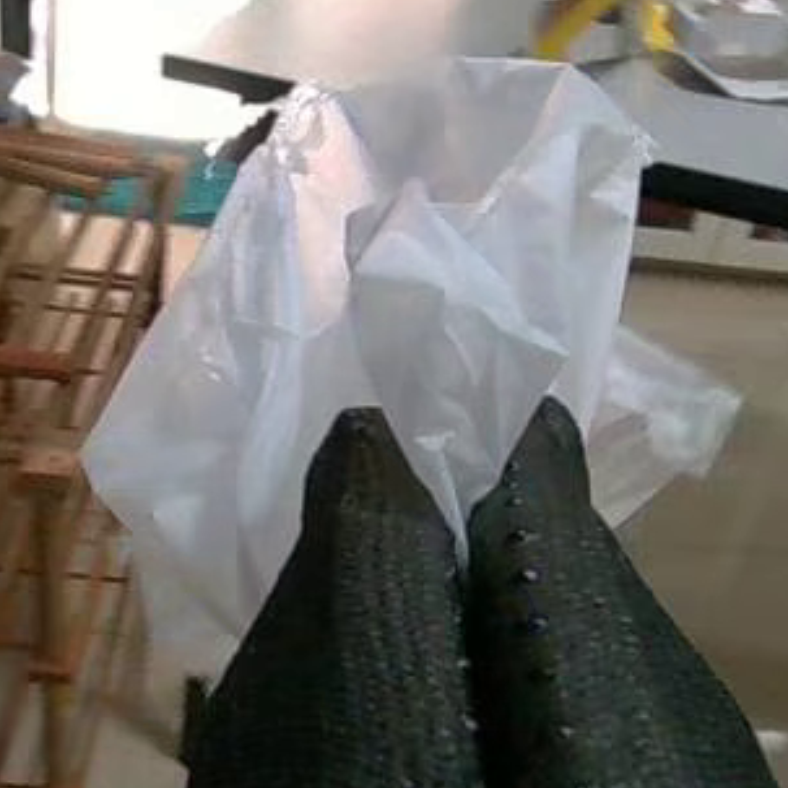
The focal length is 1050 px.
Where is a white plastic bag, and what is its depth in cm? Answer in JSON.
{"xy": [414, 284], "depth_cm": 8.7}
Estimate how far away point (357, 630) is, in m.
0.061
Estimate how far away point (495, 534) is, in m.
0.070
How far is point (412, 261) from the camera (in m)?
0.089
